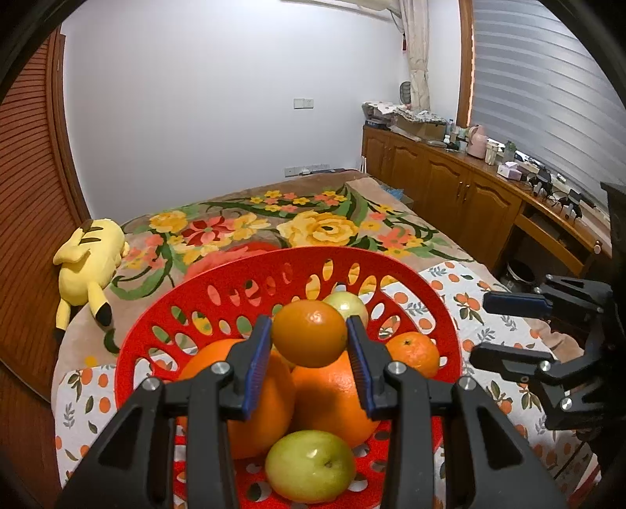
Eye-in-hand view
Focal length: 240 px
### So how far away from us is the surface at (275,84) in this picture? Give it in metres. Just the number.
1.48

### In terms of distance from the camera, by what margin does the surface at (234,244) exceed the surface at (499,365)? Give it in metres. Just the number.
0.79

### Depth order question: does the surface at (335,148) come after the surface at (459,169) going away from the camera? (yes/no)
yes

